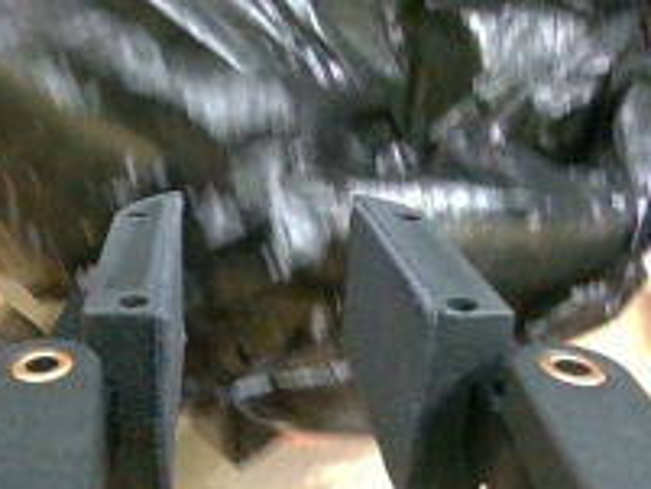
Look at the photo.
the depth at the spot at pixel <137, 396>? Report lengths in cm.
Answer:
7.7
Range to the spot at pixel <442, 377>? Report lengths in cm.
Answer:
8.1
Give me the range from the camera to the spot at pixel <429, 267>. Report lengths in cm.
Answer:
8.9
